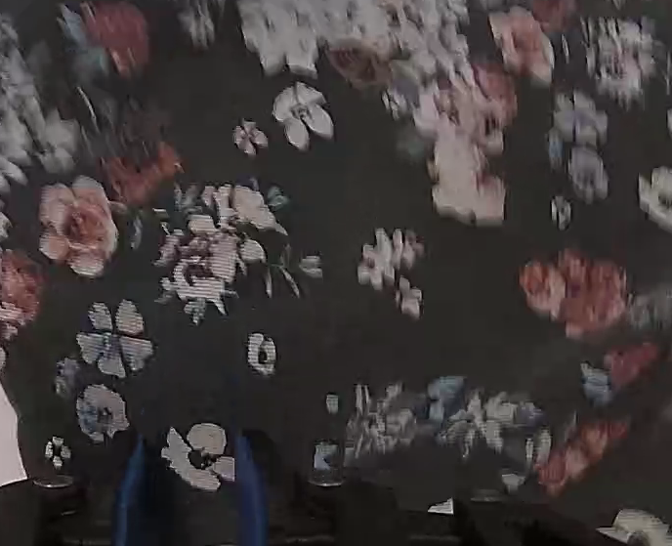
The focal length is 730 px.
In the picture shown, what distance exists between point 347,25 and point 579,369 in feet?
0.384

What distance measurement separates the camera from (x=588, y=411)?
17.2 cm

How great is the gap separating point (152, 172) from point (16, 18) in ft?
0.235

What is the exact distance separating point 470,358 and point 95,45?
13.5 cm

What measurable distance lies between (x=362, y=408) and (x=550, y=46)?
0.127 meters

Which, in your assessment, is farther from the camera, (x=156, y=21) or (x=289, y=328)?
(x=156, y=21)

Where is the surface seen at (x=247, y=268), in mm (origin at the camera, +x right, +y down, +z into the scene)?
(-22, -1, 179)

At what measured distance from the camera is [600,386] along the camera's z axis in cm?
17.5

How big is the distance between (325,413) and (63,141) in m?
0.100

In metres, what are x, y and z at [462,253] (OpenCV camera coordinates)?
(0.033, -0.005, 0.187)

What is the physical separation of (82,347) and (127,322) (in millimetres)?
12

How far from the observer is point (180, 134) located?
7.53 inches

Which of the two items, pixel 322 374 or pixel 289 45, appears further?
pixel 289 45

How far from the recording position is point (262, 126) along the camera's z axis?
195 millimetres

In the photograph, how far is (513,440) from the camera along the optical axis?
169 mm

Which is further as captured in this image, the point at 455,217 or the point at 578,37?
the point at 578,37

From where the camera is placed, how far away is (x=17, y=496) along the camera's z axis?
0.301 feet

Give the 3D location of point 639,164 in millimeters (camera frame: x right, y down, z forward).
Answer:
(90, -31, 201)

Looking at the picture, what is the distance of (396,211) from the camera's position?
190mm

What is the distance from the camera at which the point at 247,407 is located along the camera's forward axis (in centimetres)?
16.6

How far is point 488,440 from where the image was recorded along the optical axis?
0.168 m
